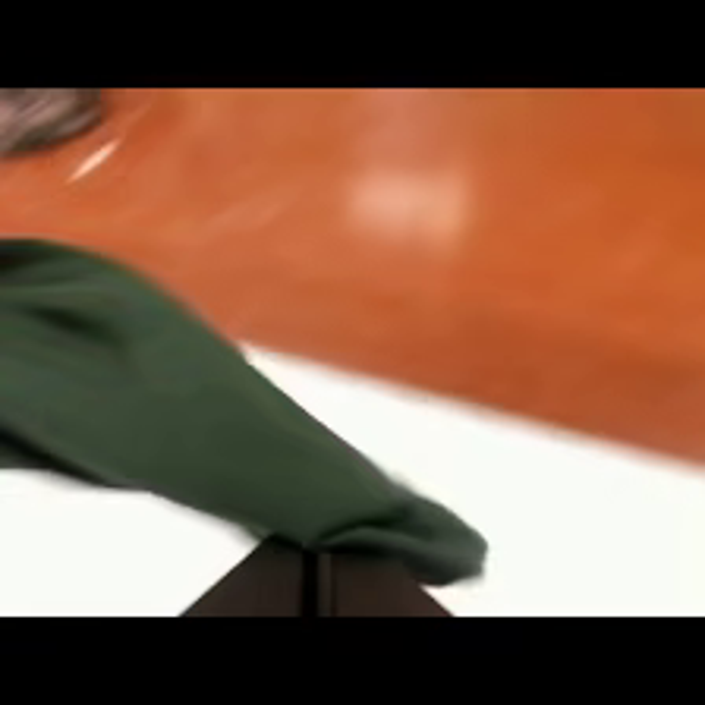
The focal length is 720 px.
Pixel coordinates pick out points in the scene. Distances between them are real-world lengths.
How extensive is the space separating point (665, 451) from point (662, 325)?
143 mm

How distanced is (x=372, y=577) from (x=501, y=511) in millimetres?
553

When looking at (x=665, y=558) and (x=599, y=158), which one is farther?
(x=599, y=158)

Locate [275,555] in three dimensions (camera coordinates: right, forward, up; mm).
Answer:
(-7, 160, -36)

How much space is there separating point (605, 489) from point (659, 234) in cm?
32.0

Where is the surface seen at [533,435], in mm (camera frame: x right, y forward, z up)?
(222, 703, -43)

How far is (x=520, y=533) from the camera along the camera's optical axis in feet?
2.150

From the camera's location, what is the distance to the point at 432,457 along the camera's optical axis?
0.709m

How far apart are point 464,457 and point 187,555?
0.286 metres

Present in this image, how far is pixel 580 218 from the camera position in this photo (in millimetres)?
835

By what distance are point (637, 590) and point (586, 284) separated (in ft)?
1.096

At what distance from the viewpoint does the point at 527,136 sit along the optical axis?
903 mm

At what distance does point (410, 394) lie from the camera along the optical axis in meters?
0.752

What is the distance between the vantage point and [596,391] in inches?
28.46

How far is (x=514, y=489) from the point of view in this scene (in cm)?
67.8

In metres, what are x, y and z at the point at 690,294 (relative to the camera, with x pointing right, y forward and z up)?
(0.401, 0.755, 0.102)

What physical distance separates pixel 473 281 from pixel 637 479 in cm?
28.2

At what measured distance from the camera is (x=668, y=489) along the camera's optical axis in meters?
0.654

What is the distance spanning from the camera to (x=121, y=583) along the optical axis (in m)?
0.697
